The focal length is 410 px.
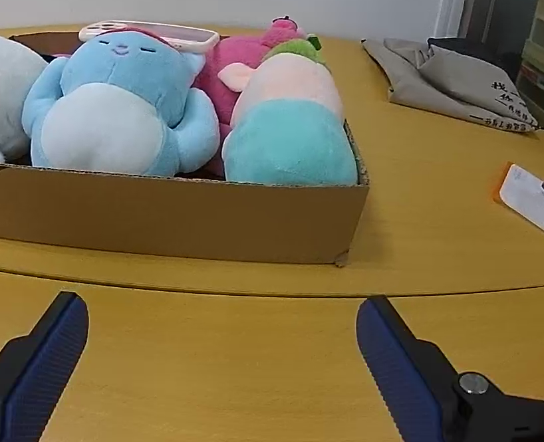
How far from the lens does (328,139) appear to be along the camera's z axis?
29.0cm

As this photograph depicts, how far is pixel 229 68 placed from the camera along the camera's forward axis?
380 millimetres

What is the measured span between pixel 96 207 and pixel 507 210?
17.52 inches

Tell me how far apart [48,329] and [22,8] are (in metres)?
1.055

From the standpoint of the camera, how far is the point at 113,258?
0.305m

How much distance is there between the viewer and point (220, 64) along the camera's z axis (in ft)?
1.303

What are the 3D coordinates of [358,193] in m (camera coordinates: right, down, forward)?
(0.062, -0.019, 0.286)

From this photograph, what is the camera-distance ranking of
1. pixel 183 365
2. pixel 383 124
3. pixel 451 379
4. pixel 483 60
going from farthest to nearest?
1. pixel 483 60
2. pixel 383 124
3. pixel 183 365
4. pixel 451 379

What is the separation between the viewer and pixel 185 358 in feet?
0.833

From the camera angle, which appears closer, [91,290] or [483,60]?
[91,290]

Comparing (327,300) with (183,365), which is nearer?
(183,365)

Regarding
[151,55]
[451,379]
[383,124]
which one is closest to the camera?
[451,379]

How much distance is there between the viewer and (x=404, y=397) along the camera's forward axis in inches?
3.48

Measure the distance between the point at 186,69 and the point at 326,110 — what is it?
13.6cm

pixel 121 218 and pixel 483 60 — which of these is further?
pixel 483 60

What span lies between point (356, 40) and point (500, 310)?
0.823 m

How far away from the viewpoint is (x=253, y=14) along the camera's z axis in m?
0.890

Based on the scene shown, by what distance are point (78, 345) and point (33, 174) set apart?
196 mm

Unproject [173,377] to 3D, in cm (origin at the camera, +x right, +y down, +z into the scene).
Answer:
(-6.0, 10.1, 24.2)

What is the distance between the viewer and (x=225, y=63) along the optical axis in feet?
1.298

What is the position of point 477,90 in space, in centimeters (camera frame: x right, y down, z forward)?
(38.6, -22.8, 65.8)

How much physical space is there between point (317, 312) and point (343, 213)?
76mm

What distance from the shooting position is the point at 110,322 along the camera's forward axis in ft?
0.862
